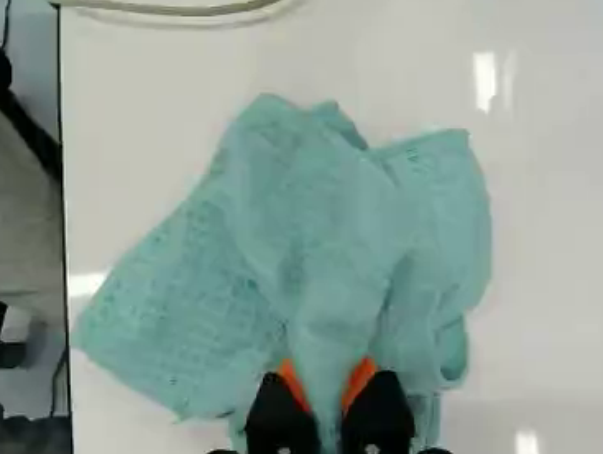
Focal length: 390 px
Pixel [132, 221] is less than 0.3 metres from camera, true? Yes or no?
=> Yes
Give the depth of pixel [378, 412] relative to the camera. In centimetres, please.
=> I'd say 11.4 centimetres.
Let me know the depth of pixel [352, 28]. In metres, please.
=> Somewhere near 0.243 metres.
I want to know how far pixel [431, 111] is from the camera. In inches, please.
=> Its depth is about 9.0 inches.
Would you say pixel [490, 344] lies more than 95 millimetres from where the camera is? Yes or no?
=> Yes
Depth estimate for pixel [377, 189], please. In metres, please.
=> I'd estimate 0.163 metres.
